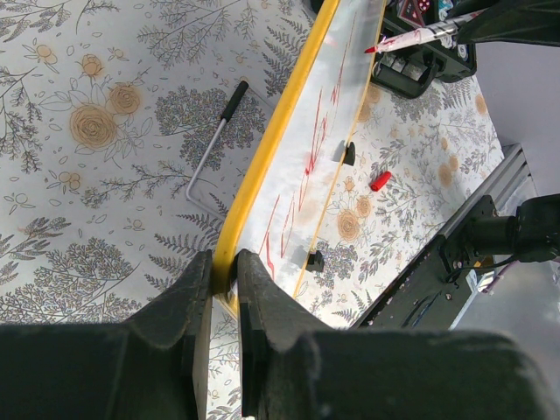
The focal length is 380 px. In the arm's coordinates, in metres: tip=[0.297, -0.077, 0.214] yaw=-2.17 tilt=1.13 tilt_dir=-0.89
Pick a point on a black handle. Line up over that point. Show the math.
Black handle: pixel (226, 115)
Where the gripper would land: (108, 270)
Gap right in the image ≈ 0.110 m
Gap up in the image ≈ 0.163 m
Image right, in the arm's axes = (cos(yaw), sin(yaw)) = (cos(-2.17), sin(-2.17)) = (-0.564, -0.826)
Image up, in the arm's axes = (-sin(yaw), cos(yaw)) = (0.826, -0.564)
Move = gap right * image right + gap up * image up = 0.110 * (-0.564, -0.826) + 0.163 * (0.826, -0.564) = (0.073, -0.183) m
Goal = tip + move = (0.297, -0.077) + (0.073, -0.183) = (0.370, -0.260) m
Length of the move = sqrt(0.073^2 + (-0.183)^2) = 0.197 m
Lined up before moving (within 0.02 m)? 0.197 >= 0.02, so no
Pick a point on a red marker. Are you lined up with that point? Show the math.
Red marker: pixel (383, 178)
Where the gripper would land: (108, 270)
Gap right in the image ≈ 0.364 m
Gap up in the image ≈ 0.132 m
Image right, in the arm's axes = (cos(yaw), sin(yaw)) = (cos(-2.17), sin(-2.17)) = (-0.564, -0.826)
Image up, in the arm's axes = (-sin(yaw), cos(yaw)) = (0.826, -0.564)
Move = gap right * image right + gap up * image up = 0.364 * (-0.564, -0.826) + 0.132 * (0.826, -0.564) = (-0.096, -0.375) m
Goal = tip + move = (0.297, -0.077) + (-0.096, -0.375) = (0.201, -0.452) m
Length of the move = sqrt((-0.096)^2 + (-0.375)^2) = 0.387 m
Lined up (within 0.02 m)? 0.387 >= 0.02, so no
